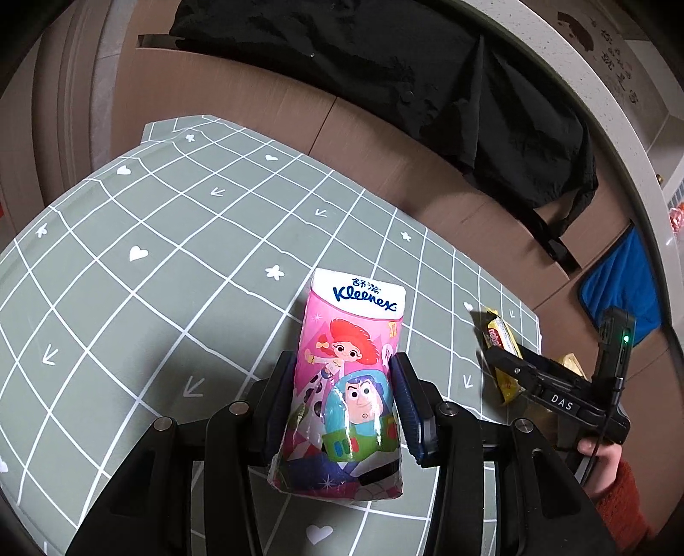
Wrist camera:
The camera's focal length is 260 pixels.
The distance from the camera to the spot at pixel (336, 480) comes out to 3 inches.
The depth of the spot at pixel (461, 363) is 9 inches.
In camera coordinates, the spot at pixel (189, 289) has a depth of 6 inches.
Of the spot at pixel (192, 426) and the spot at pixel (128, 376), the shallower in depth is the spot at pixel (192, 426).
Measured point to point, the spot at pixel (278, 420) and the spot at pixel (189, 289) are 4 inches apart.
The spot at pixel (278, 420) sits 3 inches from the camera.
Measured from the camera, the spot at pixel (341, 497) is 3 inches away.
